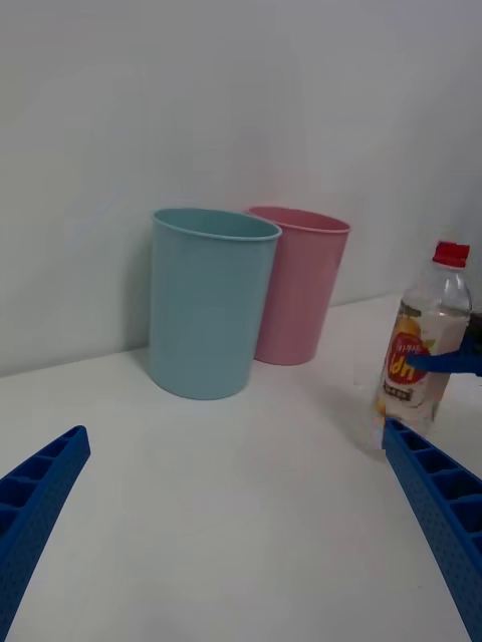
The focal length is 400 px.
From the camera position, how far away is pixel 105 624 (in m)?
0.25

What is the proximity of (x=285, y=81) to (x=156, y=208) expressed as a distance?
27.3cm

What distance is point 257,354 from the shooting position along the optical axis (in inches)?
23.60

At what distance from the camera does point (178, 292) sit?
1.444ft

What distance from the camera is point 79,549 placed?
0.947 feet

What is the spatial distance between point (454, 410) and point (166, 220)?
465mm

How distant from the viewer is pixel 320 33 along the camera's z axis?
58.1cm

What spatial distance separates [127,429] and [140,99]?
0.39m

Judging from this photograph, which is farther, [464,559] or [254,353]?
[254,353]

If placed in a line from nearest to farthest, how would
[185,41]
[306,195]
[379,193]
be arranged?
[185,41]
[306,195]
[379,193]

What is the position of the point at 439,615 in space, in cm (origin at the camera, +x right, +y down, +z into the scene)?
(14.3, 20.9, 27.9)

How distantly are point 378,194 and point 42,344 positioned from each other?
2.193ft

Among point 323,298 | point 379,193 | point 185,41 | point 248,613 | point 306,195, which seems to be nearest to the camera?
point 248,613

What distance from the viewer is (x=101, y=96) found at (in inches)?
17.59

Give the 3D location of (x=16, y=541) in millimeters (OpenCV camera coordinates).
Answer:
(-52, 51, 91)

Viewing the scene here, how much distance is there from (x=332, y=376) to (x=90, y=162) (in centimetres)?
43.1

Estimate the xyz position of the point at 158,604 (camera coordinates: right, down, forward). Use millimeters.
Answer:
(-54, 188, 261)

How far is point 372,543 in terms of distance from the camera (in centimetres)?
32.8

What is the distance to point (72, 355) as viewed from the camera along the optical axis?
0.53m

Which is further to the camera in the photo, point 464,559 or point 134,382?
point 134,382

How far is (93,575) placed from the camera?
273 mm

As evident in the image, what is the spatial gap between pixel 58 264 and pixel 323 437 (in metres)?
0.38

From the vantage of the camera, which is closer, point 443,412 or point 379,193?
point 443,412
